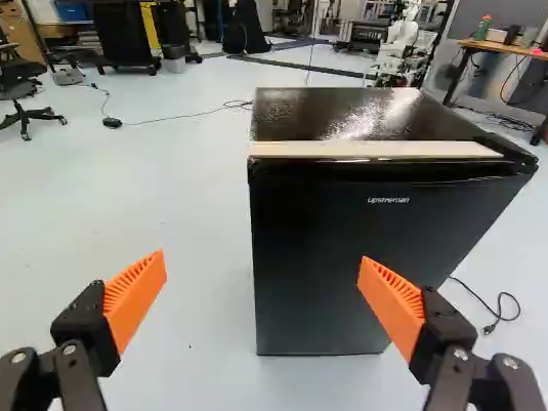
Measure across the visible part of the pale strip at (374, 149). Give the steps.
True size ≈ 41.4 cm
Edge pixels: (248, 149), (490, 149)
Size in pixels = 490 - 248 = 242 px
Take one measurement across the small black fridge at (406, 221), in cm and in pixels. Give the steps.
True size ≈ 45.3 cm
Edge pixels: (250, 221), (496, 221)
Size in pixels = 496 - 250 = 246 px
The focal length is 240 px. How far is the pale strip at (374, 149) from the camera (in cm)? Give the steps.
Depth = focal length * true size / size in pixels = 240 * 41.4 / 242 = 41.1 cm
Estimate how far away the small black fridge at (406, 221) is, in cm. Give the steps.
Depth = focal length * true size / size in pixels = 240 * 45.3 / 246 = 44.2 cm
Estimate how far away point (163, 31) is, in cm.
397.2
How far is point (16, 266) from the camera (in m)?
1.121
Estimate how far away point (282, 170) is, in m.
0.384
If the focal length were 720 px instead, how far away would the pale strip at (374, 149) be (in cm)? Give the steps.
Depth = focal length * true size / size in pixels = 720 * 41.4 / 242 = 123.2 cm
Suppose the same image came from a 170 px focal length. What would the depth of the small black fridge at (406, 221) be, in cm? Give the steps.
Depth = focal length * true size / size in pixels = 170 * 45.3 / 246 = 31.3 cm
